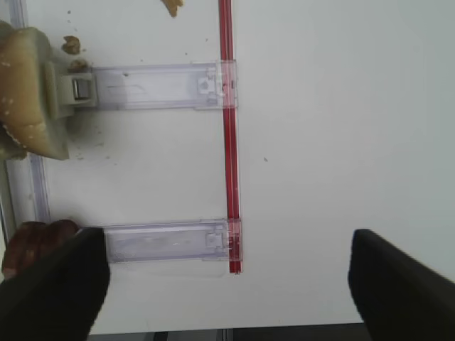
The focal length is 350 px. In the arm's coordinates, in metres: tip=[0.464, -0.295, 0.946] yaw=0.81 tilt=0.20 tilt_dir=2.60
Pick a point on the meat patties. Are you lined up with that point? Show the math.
Meat patties: at (35, 245)
Spot straight below the gripper: (236, 159)
Gap right in the image ≈ -0.144 m
Gap up in the image ≈ -0.055 m
Image right, in the arm's axes = (cos(yaw), sin(yaw)) = (cos(0.81), sin(0.81)) = (0.689, 0.724)
Image up, in the arm's axes = (-sin(yaw), cos(yaw)) = (-0.724, 0.689)
Move = gap right · image right + gap up · image up = -0.144 · (0.689, 0.724) + (-0.055) · (-0.724, 0.689) = (-0.059, -0.142) m
New position = tip + move = (0.464, -0.295) + (-0.059, -0.142) = (0.405, -0.437) m
Distance to move = √((-0.059)² + (-0.142)²) = 0.154 m
Lined up (within 0.02 m)? 0.154 ≥ 0.02, so no
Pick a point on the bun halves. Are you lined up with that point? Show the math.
Bun halves: at (28, 93)
Spot straight below the gripper: (236, 159)
Gap right in the image ≈ -0.113 m
Gap up in the image ≈ 0.054 m
Image right, in the arm's axes = (cos(yaw), sin(yaw)) = (cos(0.81), sin(0.81)) = (0.689, 0.724)
Image up, in the arm's axes = (-sin(yaw), cos(yaw)) = (-0.724, 0.689)
Move = gap right · image right + gap up · image up = -0.113 · (0.689, 0.724) + 0.054 · (-0.724, 0.689) = (-0.117, -0.045) m
New position = tip + move = (0.464, -0.295) + (-0.117, -0.045) = (0.347, -0.340) m
Distance to move = √((-0.117)² + (-0.045)²) = 0.125 m
Lined up (within 0.02 m)? 0.125 ≥ 0.02, so no
